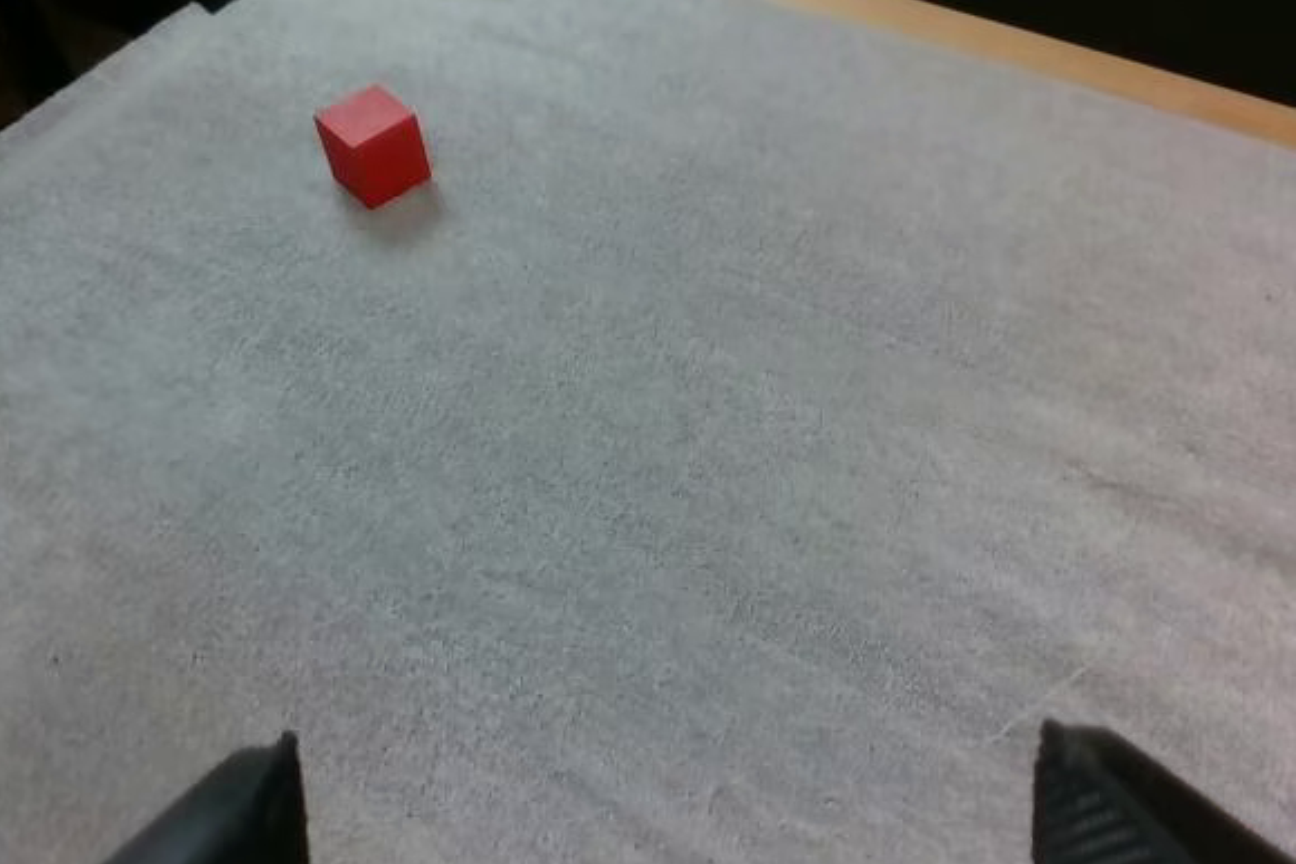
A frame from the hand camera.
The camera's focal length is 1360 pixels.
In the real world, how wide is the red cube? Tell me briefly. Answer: roughly 5.2 cm
